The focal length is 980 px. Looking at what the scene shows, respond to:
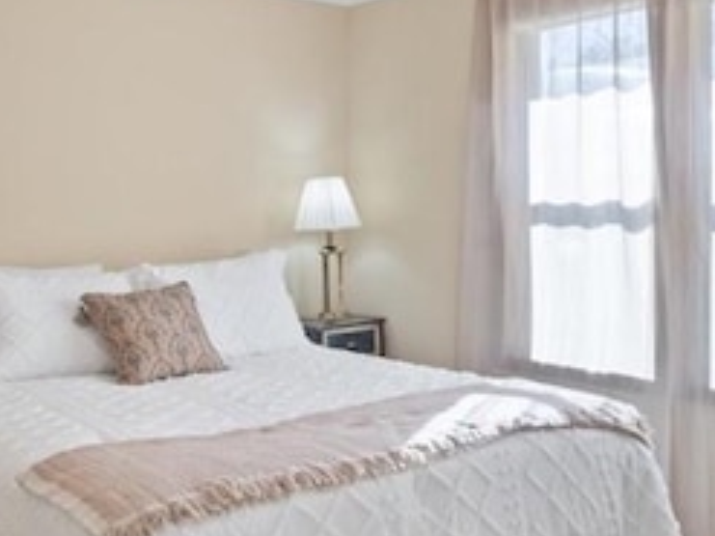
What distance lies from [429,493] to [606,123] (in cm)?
183

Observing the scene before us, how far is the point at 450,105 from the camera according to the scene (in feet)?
13.9

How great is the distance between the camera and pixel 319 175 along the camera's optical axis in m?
4.75

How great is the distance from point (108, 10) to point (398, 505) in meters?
2.72

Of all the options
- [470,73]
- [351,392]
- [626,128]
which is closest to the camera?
[351,392]

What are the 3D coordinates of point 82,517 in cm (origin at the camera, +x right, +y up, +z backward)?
(-52, -47, -189)

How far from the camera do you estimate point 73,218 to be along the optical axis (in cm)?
401

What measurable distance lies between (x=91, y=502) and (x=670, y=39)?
2.41 m

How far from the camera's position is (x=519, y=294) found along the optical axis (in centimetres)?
389

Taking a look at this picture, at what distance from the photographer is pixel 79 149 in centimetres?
401

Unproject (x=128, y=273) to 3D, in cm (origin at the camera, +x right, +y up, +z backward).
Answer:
(-87, -2, -379)

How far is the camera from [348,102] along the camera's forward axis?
4.83 m

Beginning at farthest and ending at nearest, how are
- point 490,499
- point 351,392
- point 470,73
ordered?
point 470,73 → point 351,392 → point 490,499

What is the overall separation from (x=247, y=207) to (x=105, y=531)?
2.80 meters

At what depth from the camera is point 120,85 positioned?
412cm

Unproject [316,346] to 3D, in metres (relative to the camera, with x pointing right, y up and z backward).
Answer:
(-0.16, -0.32, -4.08)

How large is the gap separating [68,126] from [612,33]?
7.08ft

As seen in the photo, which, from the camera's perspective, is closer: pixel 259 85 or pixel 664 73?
pixel 664 73

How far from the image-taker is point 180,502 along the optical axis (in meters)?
1.89

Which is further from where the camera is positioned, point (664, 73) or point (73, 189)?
point (73, 189)

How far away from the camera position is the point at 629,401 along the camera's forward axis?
3.52 metres

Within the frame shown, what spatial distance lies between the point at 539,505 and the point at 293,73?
2.79 m
